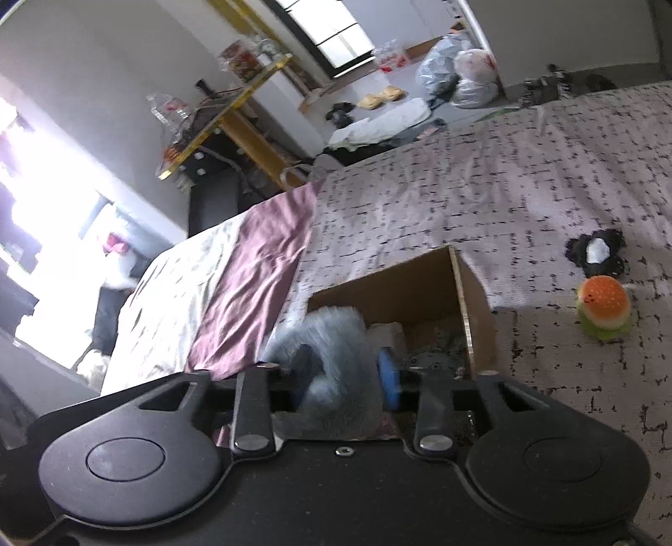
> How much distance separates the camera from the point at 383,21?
Maybe 1.75 meters.
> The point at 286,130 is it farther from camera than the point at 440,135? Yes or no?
yes
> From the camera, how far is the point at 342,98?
Maybe 2.21 meters.
